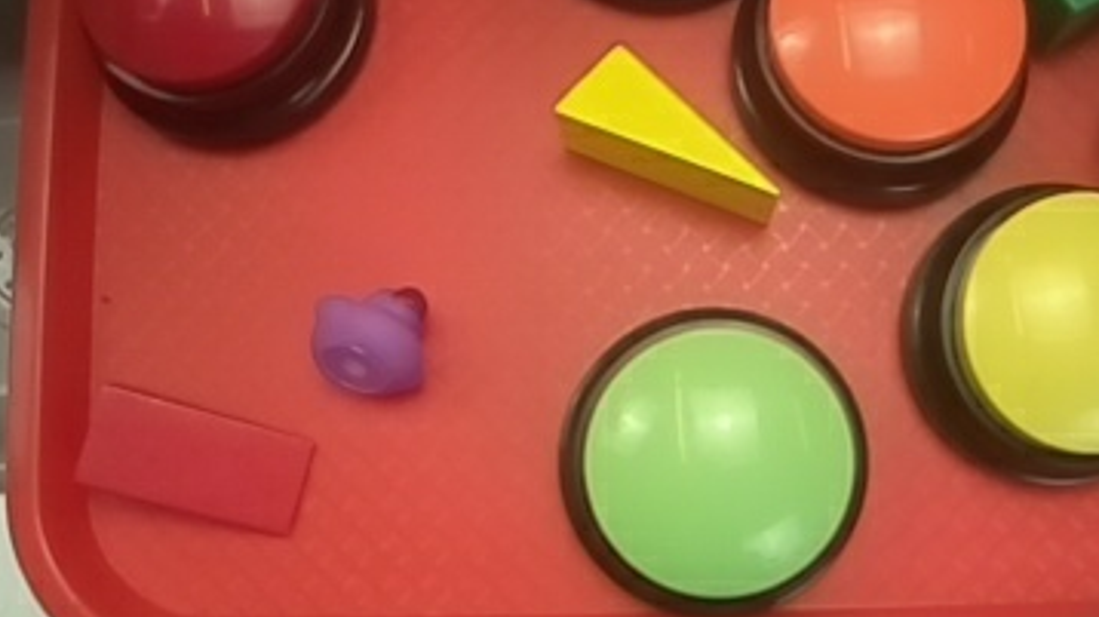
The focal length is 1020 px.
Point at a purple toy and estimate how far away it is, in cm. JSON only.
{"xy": [369, 345], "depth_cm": 27.0}
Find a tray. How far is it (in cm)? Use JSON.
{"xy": [59, 563], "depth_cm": 27.8}
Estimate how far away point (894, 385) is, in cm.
29.6
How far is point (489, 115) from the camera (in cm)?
30.0
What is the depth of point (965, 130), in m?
0.270
